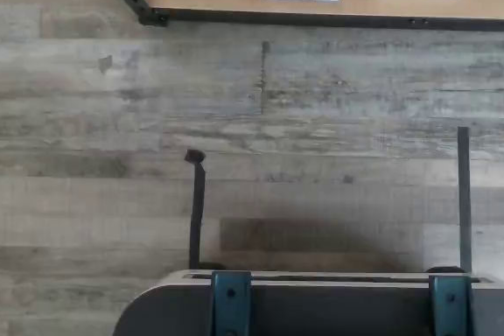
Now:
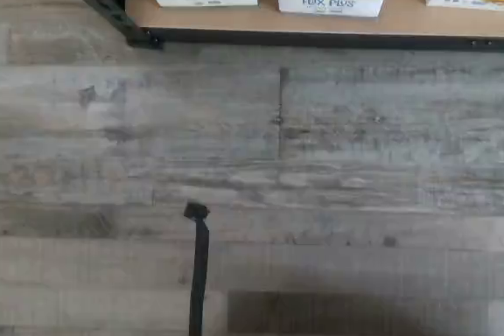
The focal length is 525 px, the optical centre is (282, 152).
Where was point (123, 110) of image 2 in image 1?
[135, 75]
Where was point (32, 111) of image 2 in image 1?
[61, 76]
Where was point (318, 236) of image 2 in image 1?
[292, 175]
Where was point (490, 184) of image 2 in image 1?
[427, 134]
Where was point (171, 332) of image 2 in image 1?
[174, 251]
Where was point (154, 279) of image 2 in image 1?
[161, 210]
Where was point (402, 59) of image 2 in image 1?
[359, 35]
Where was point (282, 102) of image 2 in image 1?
[263, 69]
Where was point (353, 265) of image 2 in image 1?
[320, 198]
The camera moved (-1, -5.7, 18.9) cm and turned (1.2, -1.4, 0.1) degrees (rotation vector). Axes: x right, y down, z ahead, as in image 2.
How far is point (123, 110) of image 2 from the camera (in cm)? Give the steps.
Match in image 1: (135, 75)
Lens distortion: small
Without the rotation = (135, 75) rotated by (-1.2, 1.4, -0.1) degrees = (149, 87)
Shift in x = 149 - 123 = 26 px
Pixels from centre = 149 - 282 = -133 px
Depth = (focal length · move right - pixels from centre · move ahead) / shift = (525 · (-1) - (-133) · 18.9) / 26 = (-525 - (-2513.7)) / 26 = 1988.7 / 26 = 76.5 cm
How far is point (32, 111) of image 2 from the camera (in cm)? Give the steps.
Match in image 1: (61, 76)
Lens distortion: small
Without the rotation = (61, 76) rotated by (-1.2, 1.4, -0.1) degrees = (76, 88)
Shift in x = 76 - 32 = 44 px
Pixels from centre = 76 - 282 = -206 px
Depth = (focal length · move right - pixels from centre · move ahead) / shift = (525 · (-1) - (-206) · 18.9) / 44 = (-525 - (-3893.4)) / 44 = 3368.4 / 44 = 76.6 cm
